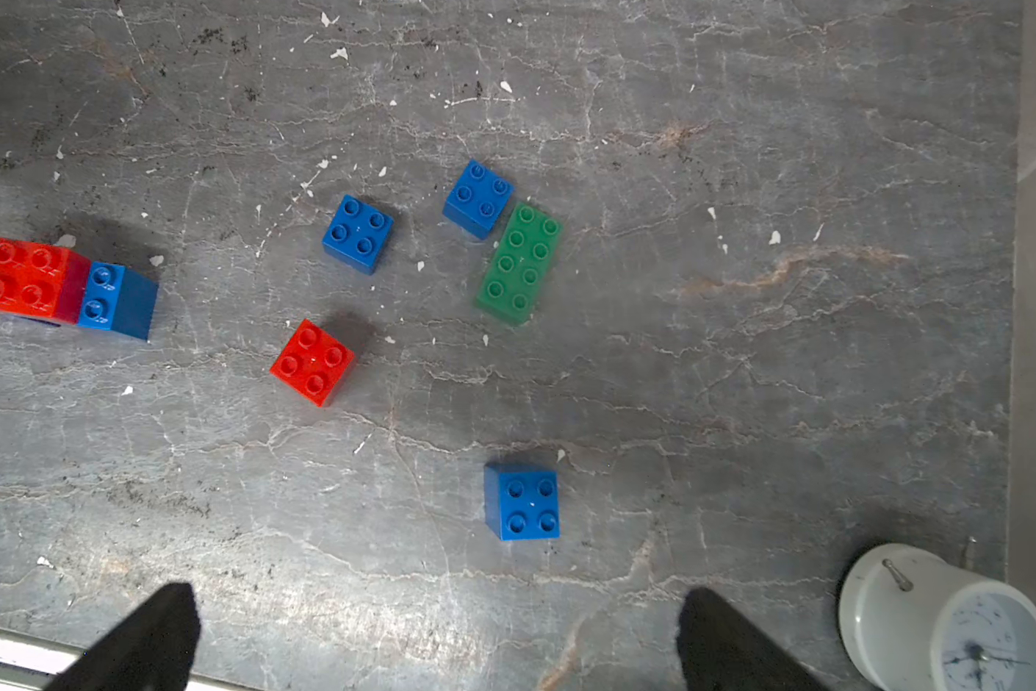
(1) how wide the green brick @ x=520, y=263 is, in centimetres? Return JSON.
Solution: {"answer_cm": 3.2}
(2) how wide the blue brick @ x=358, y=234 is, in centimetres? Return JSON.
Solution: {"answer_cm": 3.2}
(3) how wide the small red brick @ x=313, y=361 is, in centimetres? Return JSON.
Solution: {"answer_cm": 3.3}
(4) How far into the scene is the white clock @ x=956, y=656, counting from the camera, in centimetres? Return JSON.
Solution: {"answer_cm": 26.2}
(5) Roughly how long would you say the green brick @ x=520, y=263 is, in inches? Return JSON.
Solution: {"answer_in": 2.7}
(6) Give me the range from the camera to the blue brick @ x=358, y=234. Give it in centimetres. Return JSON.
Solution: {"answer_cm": 28.8}
